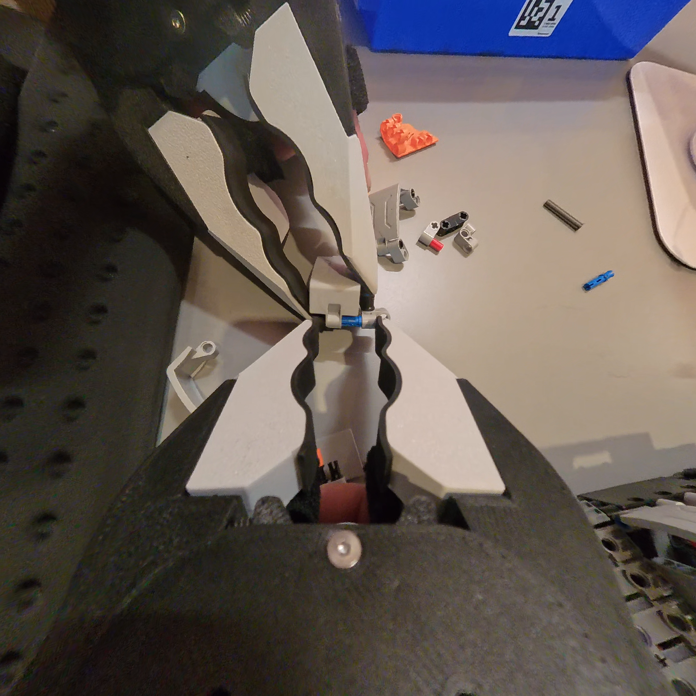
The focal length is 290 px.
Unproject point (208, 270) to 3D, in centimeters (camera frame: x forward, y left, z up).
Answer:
(17.1, 8.2, 4.6)

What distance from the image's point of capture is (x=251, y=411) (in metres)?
0.081

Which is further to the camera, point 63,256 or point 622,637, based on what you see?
point 63,256

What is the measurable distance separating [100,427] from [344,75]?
167 mm

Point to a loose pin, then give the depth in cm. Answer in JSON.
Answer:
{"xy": [598, 280], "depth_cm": 20.4}

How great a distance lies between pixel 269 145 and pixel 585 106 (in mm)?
293

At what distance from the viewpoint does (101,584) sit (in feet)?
0.158

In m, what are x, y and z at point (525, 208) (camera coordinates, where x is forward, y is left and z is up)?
(0.218, -0.133, 0.105)

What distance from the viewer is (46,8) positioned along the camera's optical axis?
16.80 inches

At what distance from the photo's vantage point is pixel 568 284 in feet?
0.673

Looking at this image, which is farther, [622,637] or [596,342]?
[596,342]

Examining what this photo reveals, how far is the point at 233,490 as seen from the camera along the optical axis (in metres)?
0.062

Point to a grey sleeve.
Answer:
(371, 318)

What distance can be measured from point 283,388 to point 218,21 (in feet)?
0.411

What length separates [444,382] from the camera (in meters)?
0.092

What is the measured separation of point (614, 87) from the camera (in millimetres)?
272

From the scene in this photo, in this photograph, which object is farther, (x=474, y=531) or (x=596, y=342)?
(x=596, y=342)

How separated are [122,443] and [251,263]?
3.84 inches

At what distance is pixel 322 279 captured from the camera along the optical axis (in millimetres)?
141
